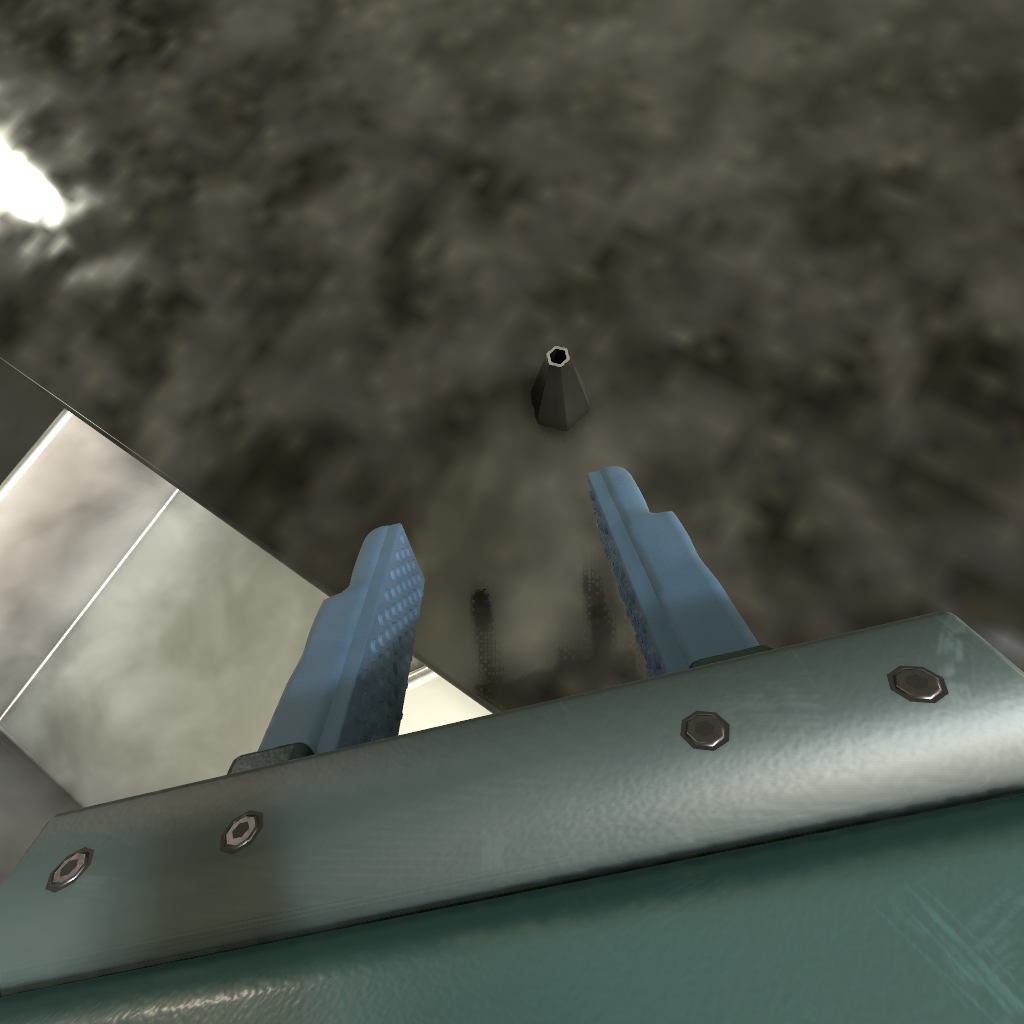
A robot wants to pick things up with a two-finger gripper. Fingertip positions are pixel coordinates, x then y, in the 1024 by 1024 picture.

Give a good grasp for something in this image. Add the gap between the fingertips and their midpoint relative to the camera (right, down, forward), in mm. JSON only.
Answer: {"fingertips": [[505, 405], [610, 398]], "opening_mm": 43, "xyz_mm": [19, -45, 228]}

